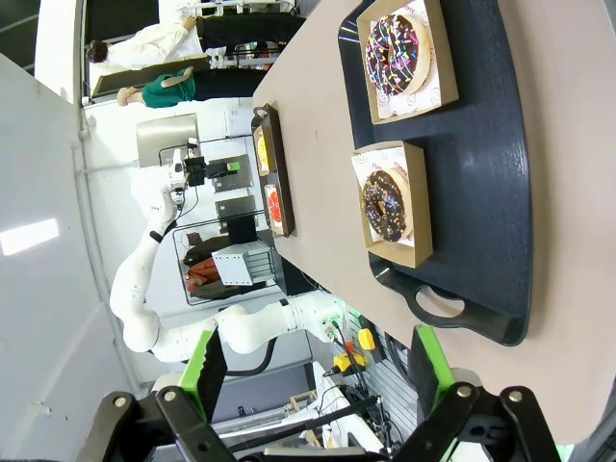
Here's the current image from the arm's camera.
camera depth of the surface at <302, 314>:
1.12 metres.
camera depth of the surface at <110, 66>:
3.57 metres.
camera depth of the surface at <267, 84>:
0.97 metres.
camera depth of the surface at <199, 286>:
4.12 metres.
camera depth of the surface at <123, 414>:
0.08 metres.
